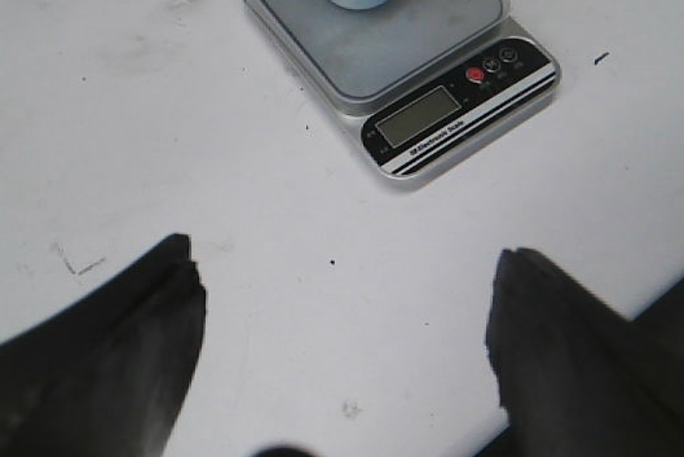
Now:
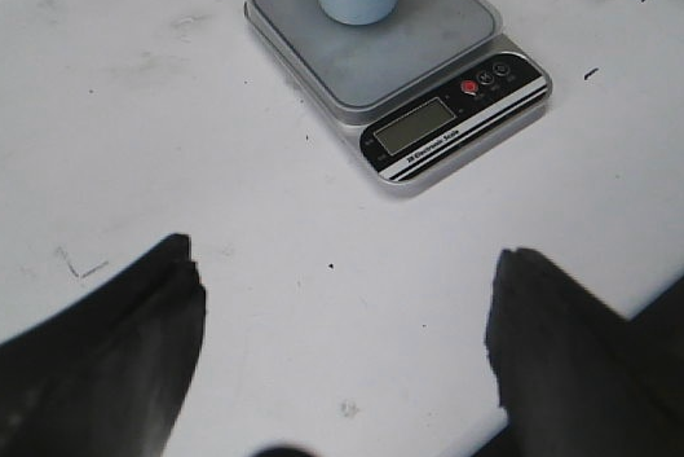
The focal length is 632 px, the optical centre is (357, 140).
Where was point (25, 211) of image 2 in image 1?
[20, 205]
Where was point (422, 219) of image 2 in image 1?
[425, 213]
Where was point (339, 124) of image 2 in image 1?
[339, 115]
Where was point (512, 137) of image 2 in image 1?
[518, 127]
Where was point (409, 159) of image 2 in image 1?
[412, 152]
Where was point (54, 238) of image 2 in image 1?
[50, 234]
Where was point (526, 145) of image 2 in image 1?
[533, 135]
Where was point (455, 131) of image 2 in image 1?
[460, 122]
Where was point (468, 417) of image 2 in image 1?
[470, 418]
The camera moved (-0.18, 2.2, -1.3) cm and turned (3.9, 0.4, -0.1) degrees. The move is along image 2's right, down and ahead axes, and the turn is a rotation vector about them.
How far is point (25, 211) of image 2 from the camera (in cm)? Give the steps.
Same point in image 1: (20, 205)
Lens distortion: small
Without the rotation = (20, 205) rotated by (-3.9, -0.4, 0.1) degrees = (11, 249)
Shift in y = 249 - 211 = 38 px
Pixels from centre = 249 - 140 = 109 px
Depth = (focal length * move down - pixels from centre * move ahead) / shift = (632 * 2.2 - 109 * (-1.3)) / 38 = (1390.4 - (-141.7)) / 38 = 1532.1 / 38 = 40.3 cm
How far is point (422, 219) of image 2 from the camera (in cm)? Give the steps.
Same point in image 1: (425, 213)
Lens distortion: small
Without the rotation = (425, 213) rotated by (-3.9, -0.4, 0.1) degrees = (421, 257)
Shift in y = 257 - 219 = 38 px
Pixels from centre = 257 - 140 = 117 px
Depth = (focal length * move down - pixels from centre * move ahead) / shift = (632 * 2.2 - 117 * (-1.3)) / 38 = (1390.4 - (-152.1)) / 38 = 1542.5 / 38 = 40.6 cm
